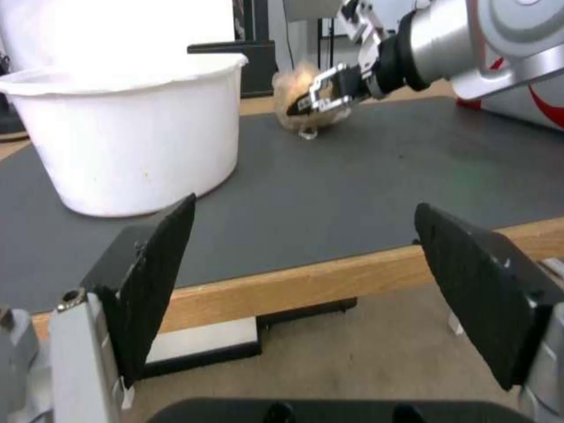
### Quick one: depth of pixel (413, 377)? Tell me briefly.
105.6 centimeters or so.

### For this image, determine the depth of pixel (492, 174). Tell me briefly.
Around 31.3 centimeters.

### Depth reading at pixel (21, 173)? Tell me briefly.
The depth is 37.6 centimeters.

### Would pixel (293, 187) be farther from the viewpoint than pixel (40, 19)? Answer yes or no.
no

